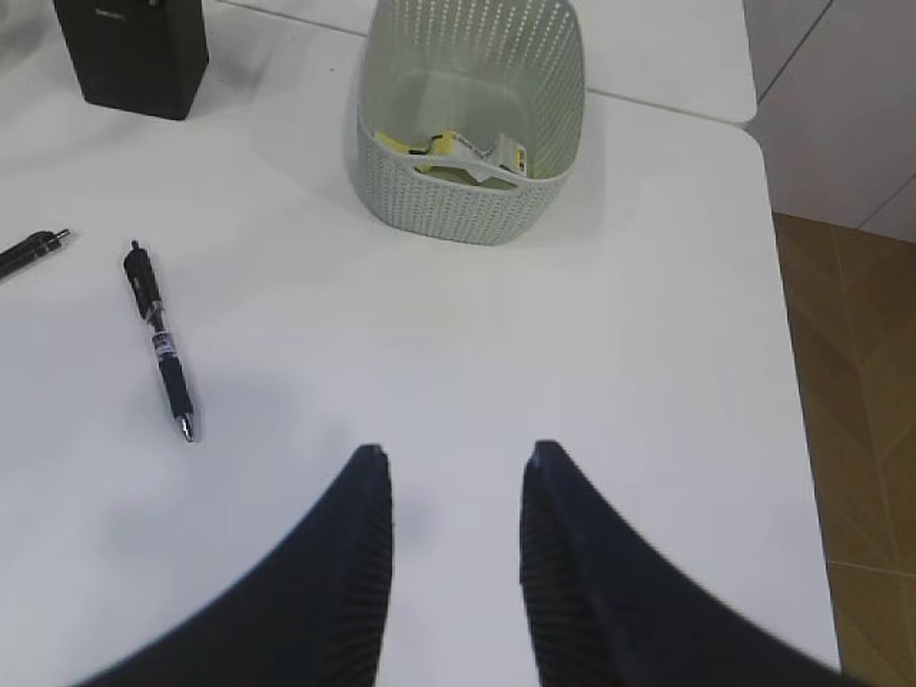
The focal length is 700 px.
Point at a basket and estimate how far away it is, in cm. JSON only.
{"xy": [470, 201], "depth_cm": 46.1}
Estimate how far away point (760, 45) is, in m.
1.247
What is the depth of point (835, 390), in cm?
143.1
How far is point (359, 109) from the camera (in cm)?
44.7
